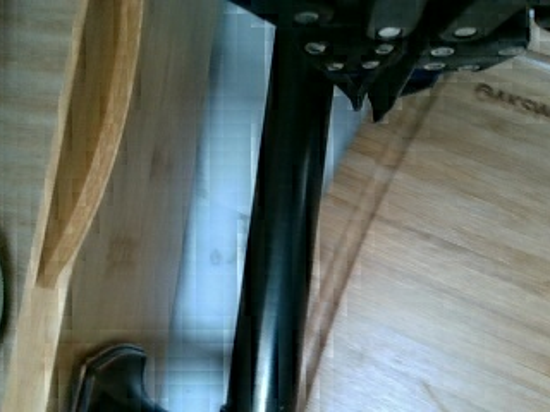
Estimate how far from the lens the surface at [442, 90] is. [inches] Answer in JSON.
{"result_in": 9.3}
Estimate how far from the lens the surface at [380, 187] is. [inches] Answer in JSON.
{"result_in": 9.2}
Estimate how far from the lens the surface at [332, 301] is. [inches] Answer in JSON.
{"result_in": 9.1}
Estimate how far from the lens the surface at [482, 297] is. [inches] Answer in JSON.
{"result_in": 8.7}
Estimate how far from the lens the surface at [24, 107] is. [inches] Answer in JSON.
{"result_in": 10.2}
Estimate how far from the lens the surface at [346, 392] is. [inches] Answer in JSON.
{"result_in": 8.8}
